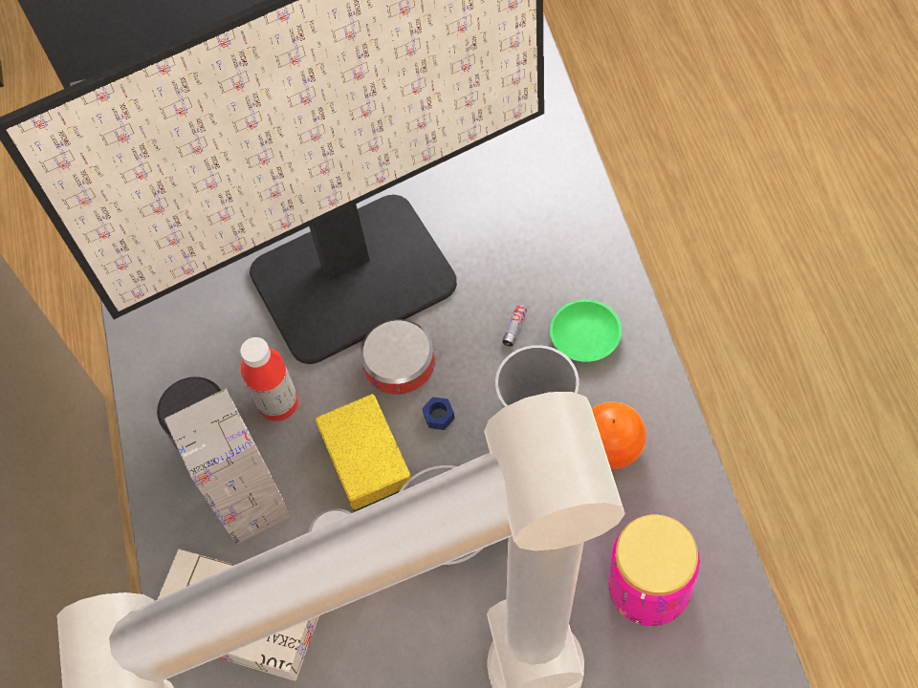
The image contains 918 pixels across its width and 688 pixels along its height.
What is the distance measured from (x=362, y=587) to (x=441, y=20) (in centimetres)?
61.6

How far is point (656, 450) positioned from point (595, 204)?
1.114 ft

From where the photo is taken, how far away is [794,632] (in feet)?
7.155

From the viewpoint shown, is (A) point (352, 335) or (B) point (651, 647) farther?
(A) point (352, 335)

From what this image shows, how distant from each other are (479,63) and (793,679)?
715 mm

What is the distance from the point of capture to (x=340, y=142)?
1.309 metres

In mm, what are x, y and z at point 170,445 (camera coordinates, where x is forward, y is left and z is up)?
(1443, 333, -118)

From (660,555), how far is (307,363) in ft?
1.609

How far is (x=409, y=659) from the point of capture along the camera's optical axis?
4.287ft

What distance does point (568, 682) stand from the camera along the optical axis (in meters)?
1.194

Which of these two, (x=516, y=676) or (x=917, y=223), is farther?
(x=917, y=223)

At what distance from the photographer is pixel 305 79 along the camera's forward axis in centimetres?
120.7

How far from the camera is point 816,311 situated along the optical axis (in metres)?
2.478

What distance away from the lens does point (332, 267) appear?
1503mm

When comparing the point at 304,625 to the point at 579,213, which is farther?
the point at 579,213

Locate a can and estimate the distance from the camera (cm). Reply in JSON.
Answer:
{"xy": [398, 356], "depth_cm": 143.9}

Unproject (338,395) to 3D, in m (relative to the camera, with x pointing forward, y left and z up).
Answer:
(1.460, 0.140, -0.060)

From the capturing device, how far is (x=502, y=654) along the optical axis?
1.183 meters

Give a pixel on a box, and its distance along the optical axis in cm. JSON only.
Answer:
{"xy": [228, 466], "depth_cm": 122.6}
